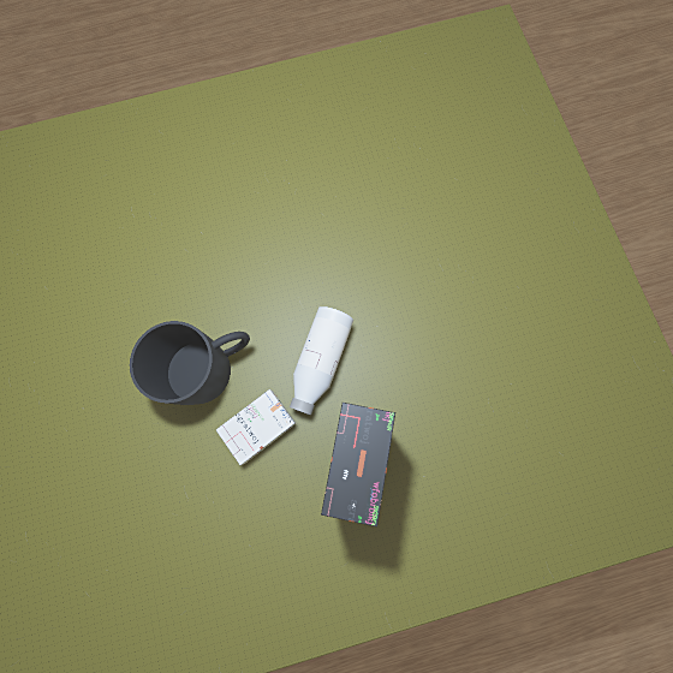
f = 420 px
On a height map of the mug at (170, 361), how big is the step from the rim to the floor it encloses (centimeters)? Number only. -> 9.1
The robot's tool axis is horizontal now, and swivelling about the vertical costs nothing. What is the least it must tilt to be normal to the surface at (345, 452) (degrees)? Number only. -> 90
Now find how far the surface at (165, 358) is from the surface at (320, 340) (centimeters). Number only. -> 21.0
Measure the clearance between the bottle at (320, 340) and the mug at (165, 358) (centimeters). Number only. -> 6.8
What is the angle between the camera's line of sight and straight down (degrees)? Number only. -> 12
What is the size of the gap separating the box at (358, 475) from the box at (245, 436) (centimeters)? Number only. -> 5.7
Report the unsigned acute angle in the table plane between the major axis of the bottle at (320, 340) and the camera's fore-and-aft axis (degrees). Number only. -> 25
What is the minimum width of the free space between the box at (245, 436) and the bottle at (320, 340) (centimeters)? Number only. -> 0.7
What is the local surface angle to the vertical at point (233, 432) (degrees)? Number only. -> 90
